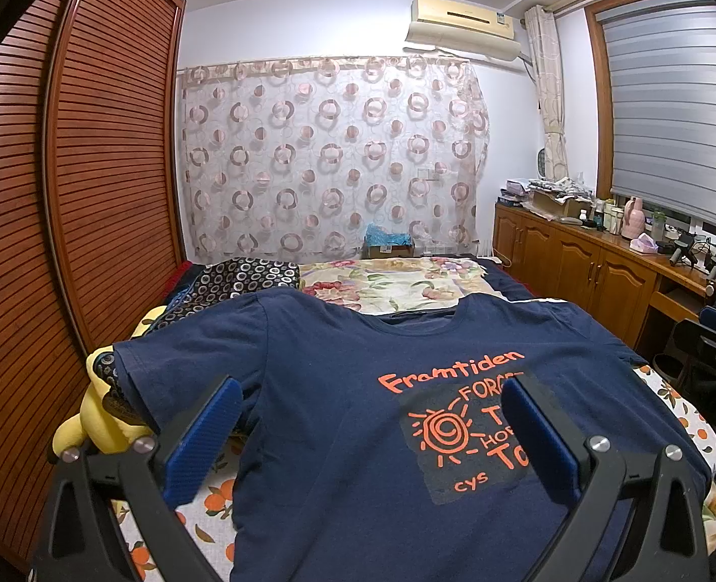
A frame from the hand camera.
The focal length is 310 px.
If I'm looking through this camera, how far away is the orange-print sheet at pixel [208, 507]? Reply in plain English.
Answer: The photo places the orange-print sheet at pixel [208, 507] at a depth of 0.196 m.
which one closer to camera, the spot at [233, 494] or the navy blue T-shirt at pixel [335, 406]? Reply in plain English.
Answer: Of the two, the spot at [233, 494] and the navy blue T-shirt at pixel [335, 406], the one nearest the camera is the spot at [233, 494].
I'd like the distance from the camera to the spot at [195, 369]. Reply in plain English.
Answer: The spot at [195, 369] lies at roughly 0.252 m from the camera.
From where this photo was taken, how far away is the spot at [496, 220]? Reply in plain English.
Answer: The estimated depth of the spot at [496, 220] from the camera is 2.312 m.
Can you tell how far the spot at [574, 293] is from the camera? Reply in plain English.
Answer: Relative to the camera, the spot at [574, 293] sits at a depth of 1.468 m.
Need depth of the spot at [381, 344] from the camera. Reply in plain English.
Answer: The spot at [381, 344] sits 0.425 m from the camera.
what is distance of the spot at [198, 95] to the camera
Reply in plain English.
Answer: The spot at [198, 95] sits 1.707 m from the camera.
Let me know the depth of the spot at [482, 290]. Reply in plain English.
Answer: From the lens, the spot at [482, 290] is about 1.271 m away.
